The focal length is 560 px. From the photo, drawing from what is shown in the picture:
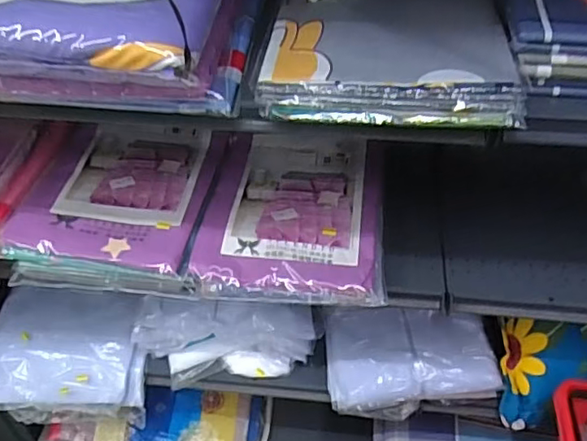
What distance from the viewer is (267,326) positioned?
1.094 metres

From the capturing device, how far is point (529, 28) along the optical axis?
1.987 feet

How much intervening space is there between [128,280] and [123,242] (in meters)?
0.059

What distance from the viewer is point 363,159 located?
3.245ft

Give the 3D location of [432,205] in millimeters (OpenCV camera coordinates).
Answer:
(258, -28, 1042)

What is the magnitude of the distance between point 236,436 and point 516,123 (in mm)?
1070

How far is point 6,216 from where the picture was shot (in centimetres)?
88.1

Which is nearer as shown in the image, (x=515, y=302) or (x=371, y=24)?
(x=371, y=24)

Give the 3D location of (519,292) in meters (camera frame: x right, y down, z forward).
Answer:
(0.351, 0.112, 0.872)

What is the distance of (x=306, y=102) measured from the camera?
606 mm

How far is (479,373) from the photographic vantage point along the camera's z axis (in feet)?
3.458

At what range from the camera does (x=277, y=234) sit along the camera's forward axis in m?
0.879

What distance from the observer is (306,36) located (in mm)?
656

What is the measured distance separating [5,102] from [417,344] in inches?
32.34

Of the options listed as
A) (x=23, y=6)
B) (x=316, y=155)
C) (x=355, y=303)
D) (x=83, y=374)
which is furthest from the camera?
(x=83, y=374)

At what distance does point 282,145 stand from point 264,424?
0.766 m

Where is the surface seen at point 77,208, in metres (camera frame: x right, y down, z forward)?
(-0.343, -0.019, 0.893)

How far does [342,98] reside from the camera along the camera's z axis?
1.965ft

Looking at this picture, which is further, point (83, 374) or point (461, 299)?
point (83, 374)

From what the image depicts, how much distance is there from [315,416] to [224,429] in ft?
0.743

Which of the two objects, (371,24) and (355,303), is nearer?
(371,24)

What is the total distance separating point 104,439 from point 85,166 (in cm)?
76.7

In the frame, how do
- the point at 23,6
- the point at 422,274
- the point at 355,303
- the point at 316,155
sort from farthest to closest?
the point at 316,155 > the point at 422,274 > the point at 355,303 > the point at 23,6
